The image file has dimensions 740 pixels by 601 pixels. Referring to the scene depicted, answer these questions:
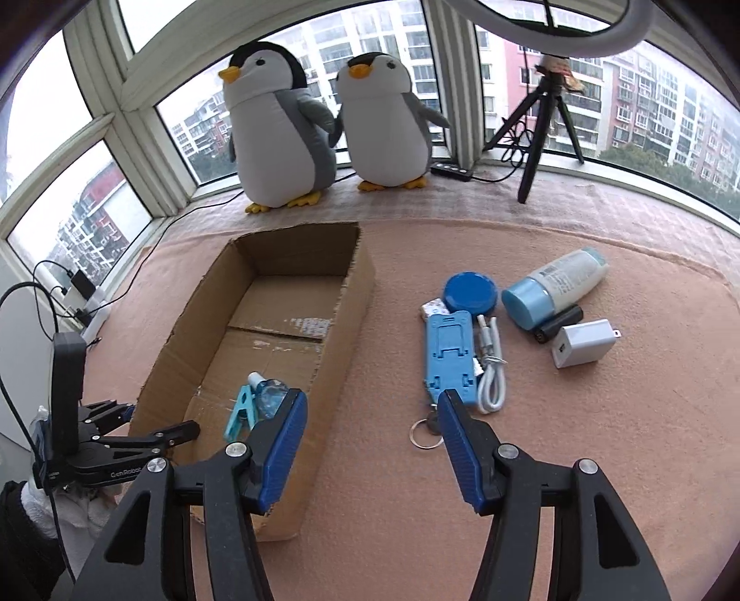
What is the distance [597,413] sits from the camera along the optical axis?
165mm

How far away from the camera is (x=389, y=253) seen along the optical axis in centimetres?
31.0

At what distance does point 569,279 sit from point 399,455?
20.7 cm

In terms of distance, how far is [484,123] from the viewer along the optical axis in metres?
0.36

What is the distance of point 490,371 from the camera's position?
197 mm

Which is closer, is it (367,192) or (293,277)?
(293,277)

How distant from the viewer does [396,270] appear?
0.963ft

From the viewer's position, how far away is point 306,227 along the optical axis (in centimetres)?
26.2

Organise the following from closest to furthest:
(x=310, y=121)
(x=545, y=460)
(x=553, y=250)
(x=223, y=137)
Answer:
(x=545, y=460)
(x=553, y=250)
(x=310, y=121)
(x=223, y=137)

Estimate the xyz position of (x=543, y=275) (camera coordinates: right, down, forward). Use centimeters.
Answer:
(15.1, -4.1, 21.6)

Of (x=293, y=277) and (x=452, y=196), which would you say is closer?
(x=293, y=277)

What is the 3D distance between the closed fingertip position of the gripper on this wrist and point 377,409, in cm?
9.0

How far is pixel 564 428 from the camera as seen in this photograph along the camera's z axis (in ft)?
0.55

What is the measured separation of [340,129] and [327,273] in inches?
9.40

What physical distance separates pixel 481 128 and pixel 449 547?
0.52 meters

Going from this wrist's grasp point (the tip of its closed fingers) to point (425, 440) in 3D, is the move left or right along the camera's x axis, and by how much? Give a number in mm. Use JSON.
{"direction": "right", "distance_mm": 38}

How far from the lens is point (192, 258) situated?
1.384 ft

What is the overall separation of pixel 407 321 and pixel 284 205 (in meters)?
0.33

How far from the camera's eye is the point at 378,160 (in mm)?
356

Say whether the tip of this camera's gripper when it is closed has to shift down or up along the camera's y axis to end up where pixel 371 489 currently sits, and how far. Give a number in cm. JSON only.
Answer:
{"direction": "down", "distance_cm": 8.3}

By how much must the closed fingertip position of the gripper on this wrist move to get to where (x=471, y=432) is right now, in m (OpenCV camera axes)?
(0.031, -0.001, -0.046)

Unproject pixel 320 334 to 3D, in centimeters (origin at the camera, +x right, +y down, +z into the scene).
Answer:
(-4.6, 1.1, 25.7)

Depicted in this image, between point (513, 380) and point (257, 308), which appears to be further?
point (257, 308)

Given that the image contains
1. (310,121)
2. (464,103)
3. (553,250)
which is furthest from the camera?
(310,121)

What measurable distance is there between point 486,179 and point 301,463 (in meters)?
0.43

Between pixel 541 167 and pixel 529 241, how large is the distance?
0.21m

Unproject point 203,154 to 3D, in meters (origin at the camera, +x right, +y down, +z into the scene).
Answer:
(-0.417, -0.416, 0.532)
